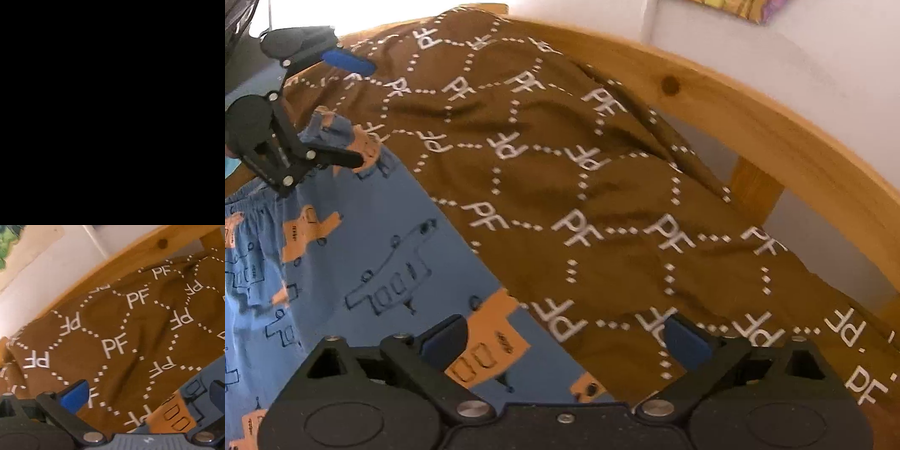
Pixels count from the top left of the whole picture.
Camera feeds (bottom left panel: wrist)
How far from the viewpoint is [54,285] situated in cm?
40.9

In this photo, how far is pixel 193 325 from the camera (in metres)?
0.211

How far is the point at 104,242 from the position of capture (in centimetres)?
37.7

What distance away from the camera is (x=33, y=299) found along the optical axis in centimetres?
41.8

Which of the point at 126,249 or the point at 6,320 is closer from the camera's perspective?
the point at 126,249

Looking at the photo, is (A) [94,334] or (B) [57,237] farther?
(B) [57,237]

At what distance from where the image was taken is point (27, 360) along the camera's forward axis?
206 mm

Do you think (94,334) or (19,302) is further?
(19,302)

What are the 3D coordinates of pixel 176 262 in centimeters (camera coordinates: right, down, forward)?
(10.4, -12.6, 28.9)

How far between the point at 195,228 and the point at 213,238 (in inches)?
1.69

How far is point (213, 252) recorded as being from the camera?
0.284 m

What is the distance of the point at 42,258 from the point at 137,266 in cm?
21.7

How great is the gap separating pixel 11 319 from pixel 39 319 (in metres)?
0.233

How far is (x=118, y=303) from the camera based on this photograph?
10.01 inches

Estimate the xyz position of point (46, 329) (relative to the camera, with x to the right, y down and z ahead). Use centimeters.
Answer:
(-8.9, -1.1, 24.5)

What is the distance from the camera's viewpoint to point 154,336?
220mm

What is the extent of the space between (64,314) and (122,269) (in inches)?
4.94

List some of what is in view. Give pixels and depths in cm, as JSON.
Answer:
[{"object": "white wall", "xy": [50, 256], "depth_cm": 37.7}, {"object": "curved pine bed rail", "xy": [162, 234], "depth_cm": 31.7}]
